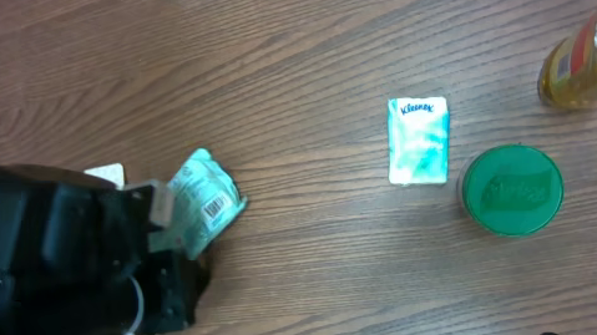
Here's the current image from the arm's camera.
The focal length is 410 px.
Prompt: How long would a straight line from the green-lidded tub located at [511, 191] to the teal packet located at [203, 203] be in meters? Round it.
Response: They're about 0.29 m apart.

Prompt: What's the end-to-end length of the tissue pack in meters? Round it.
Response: Estimated 0.07 m.

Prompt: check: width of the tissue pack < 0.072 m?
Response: yep

